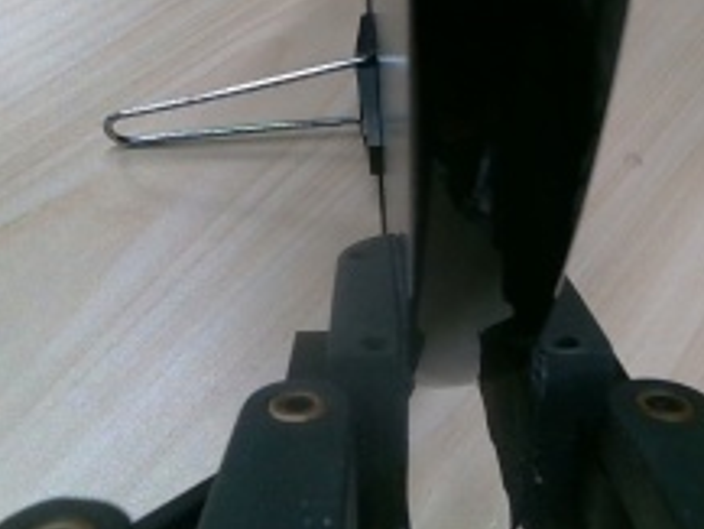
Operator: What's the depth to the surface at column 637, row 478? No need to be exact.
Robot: ~6cm
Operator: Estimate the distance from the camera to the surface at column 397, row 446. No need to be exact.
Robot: ~8cm
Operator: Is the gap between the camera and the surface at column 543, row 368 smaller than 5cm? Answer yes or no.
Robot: No
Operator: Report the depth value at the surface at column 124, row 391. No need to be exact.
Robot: ~17cm
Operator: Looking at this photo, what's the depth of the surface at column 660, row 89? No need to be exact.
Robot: ~24cm
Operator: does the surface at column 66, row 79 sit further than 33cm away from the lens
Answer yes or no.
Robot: No
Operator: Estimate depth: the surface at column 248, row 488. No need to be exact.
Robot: ~6cm
